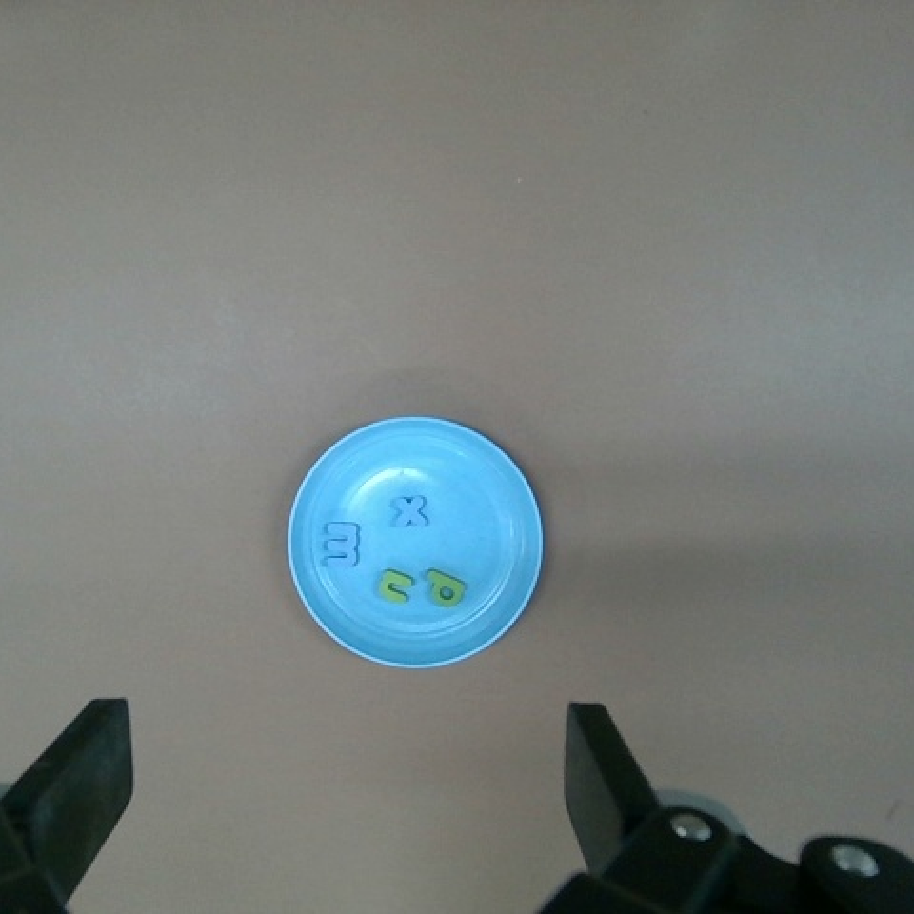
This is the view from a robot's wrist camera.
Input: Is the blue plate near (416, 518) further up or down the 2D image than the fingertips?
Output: up
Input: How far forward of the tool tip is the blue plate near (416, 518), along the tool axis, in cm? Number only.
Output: 43.5
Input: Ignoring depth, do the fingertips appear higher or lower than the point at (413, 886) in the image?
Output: higher
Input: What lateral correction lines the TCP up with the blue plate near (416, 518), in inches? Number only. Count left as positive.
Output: -1.1
